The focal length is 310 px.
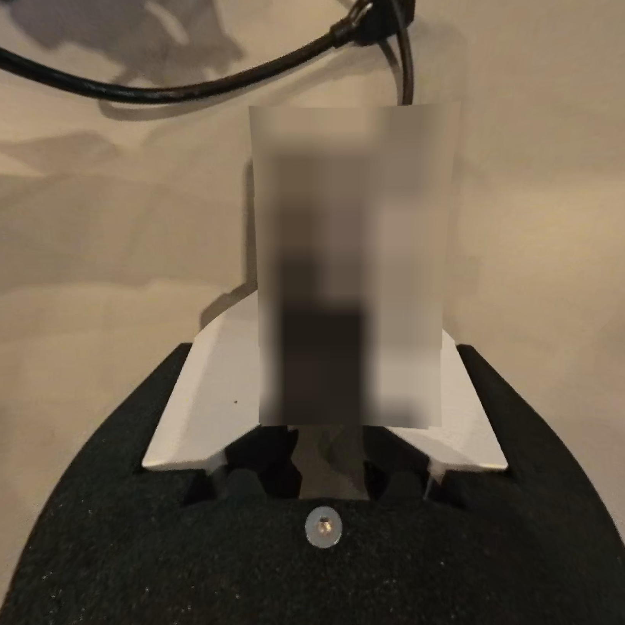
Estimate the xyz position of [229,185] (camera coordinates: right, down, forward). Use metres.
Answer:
(-0.039, -0.061, 0.151)

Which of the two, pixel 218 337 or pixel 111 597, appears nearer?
pixel 111 597

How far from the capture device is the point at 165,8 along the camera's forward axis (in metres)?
0.16

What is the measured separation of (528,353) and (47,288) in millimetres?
228

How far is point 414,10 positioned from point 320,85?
0.06m

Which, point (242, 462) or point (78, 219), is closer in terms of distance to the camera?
point (242, 462)

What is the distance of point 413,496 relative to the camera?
5.5cm

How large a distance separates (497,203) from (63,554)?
0.605ft

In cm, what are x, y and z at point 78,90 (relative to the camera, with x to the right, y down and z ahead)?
(-9.2, -8.7, 12.7)

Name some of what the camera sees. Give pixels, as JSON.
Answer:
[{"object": "thick black cable", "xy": [155, 94]}]

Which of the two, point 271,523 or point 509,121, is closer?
point 271,523

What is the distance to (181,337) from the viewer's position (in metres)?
0.15

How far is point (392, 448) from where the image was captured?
67 millimetres

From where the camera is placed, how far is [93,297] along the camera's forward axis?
0.15m

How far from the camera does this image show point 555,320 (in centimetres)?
14.2

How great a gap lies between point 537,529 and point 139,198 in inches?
7.13

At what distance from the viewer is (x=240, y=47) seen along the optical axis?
154mm

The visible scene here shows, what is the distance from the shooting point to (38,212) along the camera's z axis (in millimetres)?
153
